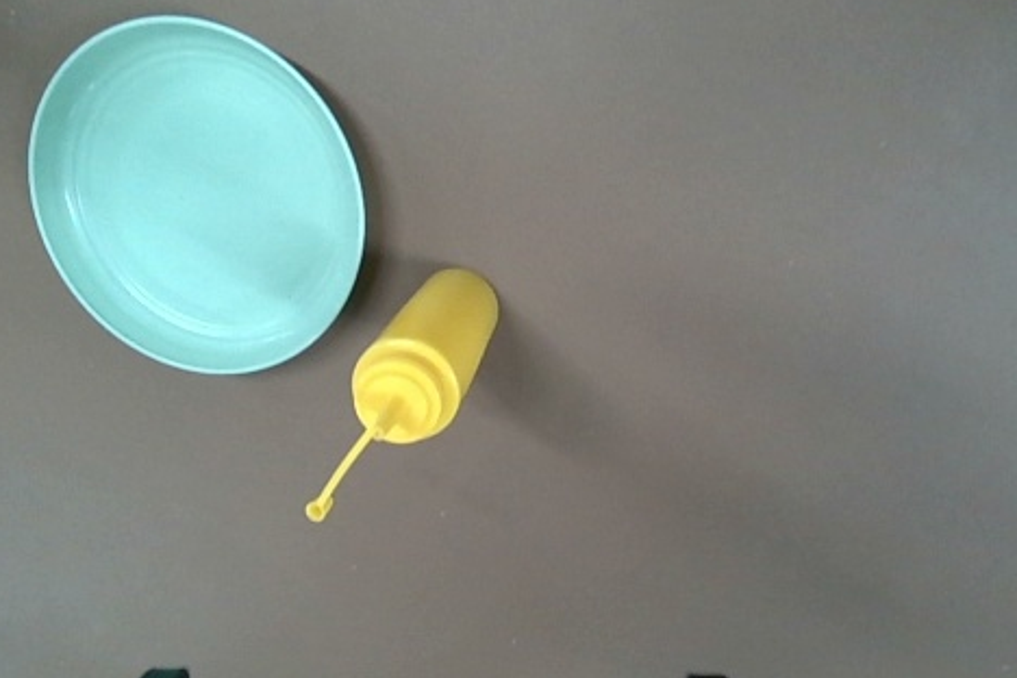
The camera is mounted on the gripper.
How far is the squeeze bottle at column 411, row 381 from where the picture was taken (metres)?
0.356 m.

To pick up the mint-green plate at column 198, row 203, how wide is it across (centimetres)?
19.9 cm.

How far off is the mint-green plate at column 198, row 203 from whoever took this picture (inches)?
19.3 in.

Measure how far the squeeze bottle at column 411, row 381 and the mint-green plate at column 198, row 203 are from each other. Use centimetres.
22.0 cm.

